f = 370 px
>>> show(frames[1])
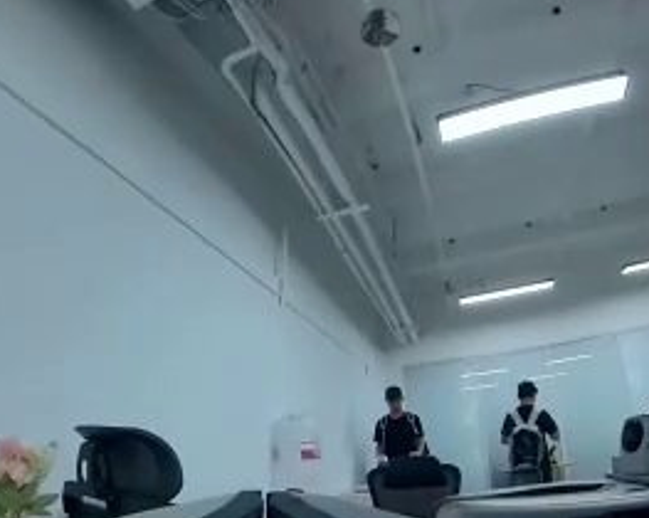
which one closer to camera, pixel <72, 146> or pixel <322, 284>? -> Pixel <72, 146>.
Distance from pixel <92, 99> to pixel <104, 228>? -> 57 cm.
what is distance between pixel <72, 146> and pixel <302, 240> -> 234 cm.
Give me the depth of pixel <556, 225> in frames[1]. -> 491 cm.
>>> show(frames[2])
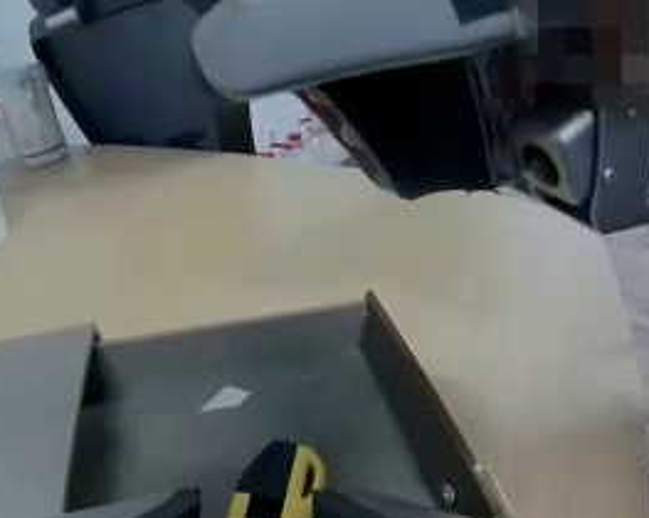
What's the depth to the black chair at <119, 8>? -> 40 cm.
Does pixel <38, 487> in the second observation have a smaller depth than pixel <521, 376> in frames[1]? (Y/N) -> Y.
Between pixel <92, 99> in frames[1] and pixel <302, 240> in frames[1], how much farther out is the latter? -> 207 cm.
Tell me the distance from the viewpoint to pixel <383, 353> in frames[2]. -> 18 cm.
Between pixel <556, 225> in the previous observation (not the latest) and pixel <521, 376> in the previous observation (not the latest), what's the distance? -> 220 cm.
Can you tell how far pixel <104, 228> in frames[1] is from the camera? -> 125 cm.
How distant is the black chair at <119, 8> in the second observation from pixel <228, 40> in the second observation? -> 50 cm.
